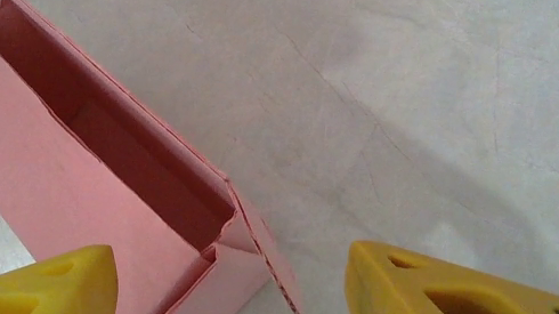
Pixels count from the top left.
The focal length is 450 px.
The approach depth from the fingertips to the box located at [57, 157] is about 5.7 cm.
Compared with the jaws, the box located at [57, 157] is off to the left.
